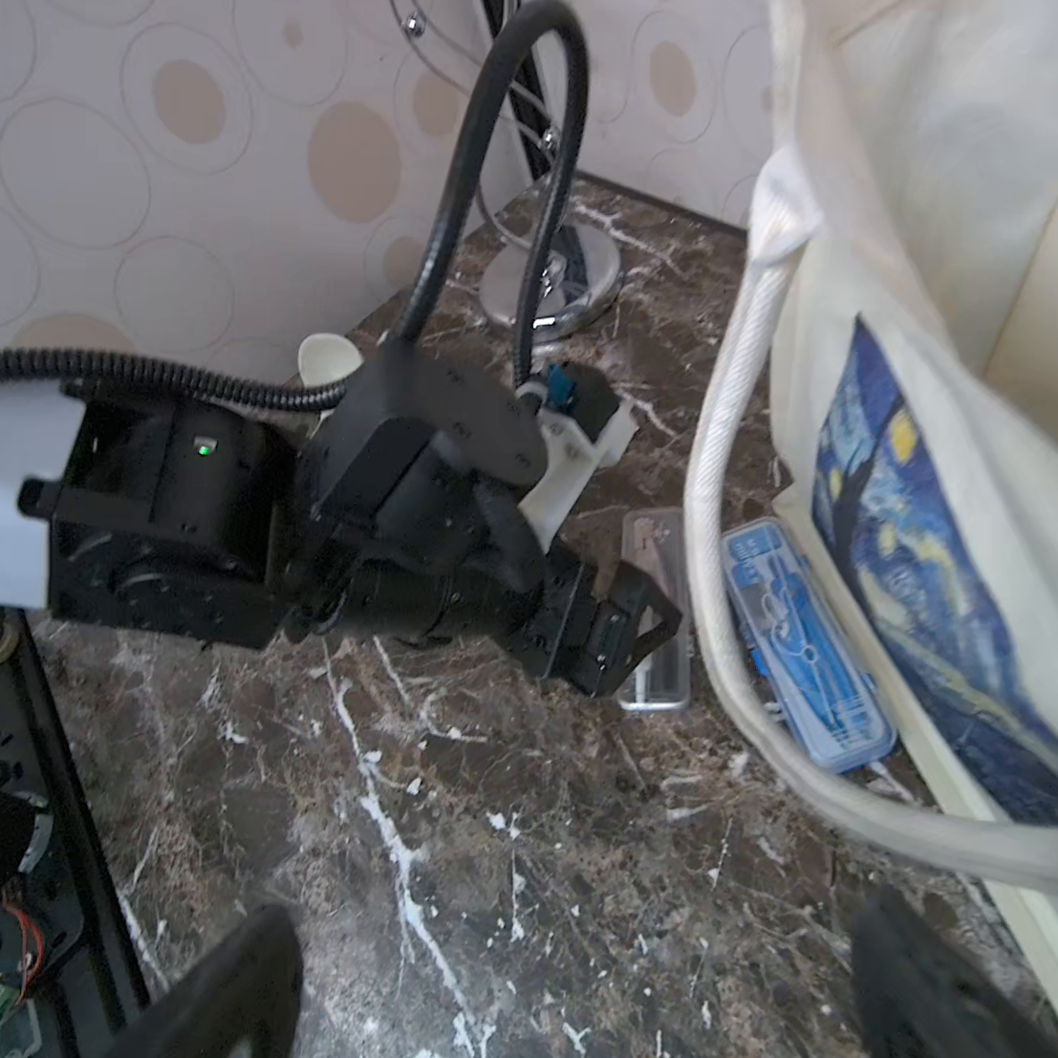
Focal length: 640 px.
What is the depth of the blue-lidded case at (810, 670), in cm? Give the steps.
Actual size ≈ 15.5 cm
Edges: (737, 529), (860, 765)
Size in pixels = √((860 − 737)² + (765 − 529)²) = 266 px
Depth = focal length × actual size / size in pixels = 640 × 15.5 / 266 = 37.3 cm
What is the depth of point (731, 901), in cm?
33.6
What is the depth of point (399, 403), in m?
0.208
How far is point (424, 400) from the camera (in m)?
0.217
